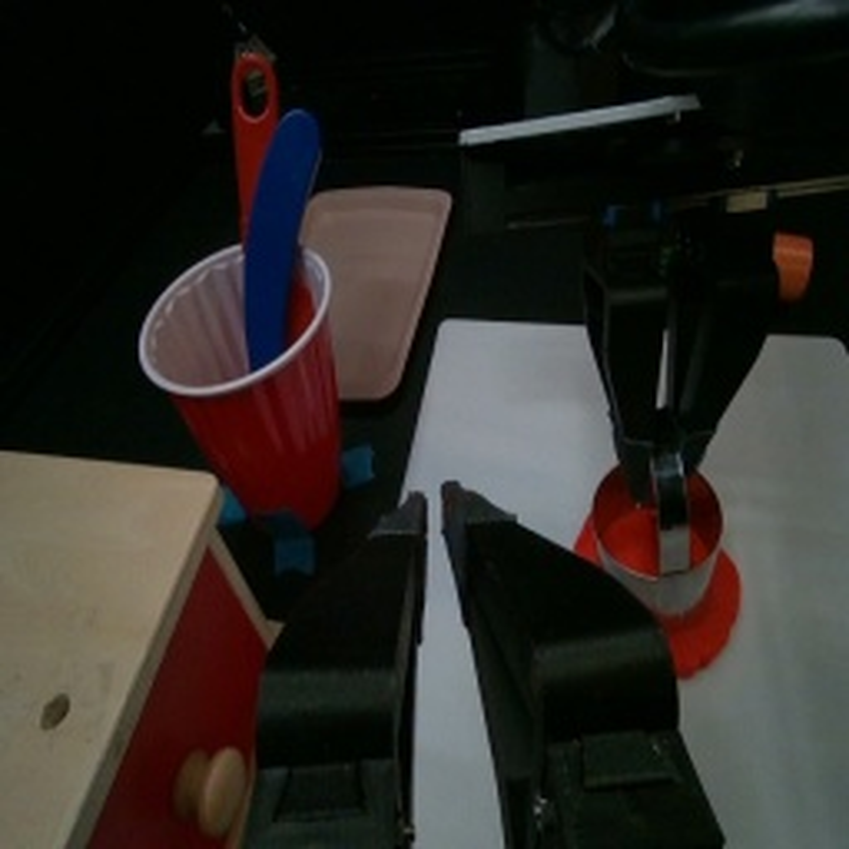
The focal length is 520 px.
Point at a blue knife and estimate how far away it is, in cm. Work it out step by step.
Position in the image: (286, 217)
Endpoints: (245, 234), (298, 243)
Size in pixels = √((298 - 245)² + (243 - 234)²) = 54 px
Physical size ≈ 2.6 cm
Distance = focal length × physical size / size in pixels = 520 × 2.6 / 54 = 25.0 cm
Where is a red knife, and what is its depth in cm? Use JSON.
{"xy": [247, 101], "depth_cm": 26.8}
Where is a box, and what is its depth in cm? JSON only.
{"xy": [101, 631], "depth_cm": 16.5}
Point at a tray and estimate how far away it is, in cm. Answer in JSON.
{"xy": [392, 260], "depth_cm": 43.5}
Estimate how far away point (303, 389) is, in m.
0.242
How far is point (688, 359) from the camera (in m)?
0.194
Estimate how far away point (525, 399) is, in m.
0.330
